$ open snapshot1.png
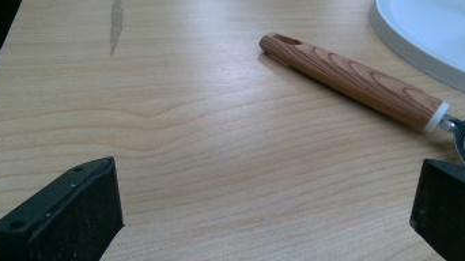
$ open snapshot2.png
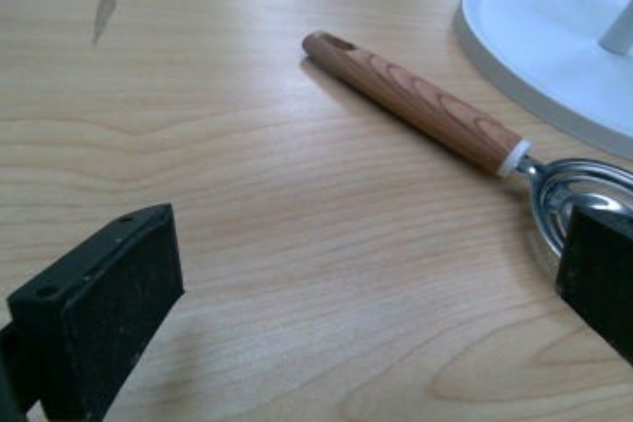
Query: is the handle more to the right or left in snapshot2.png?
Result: right
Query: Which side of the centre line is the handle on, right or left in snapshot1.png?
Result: right
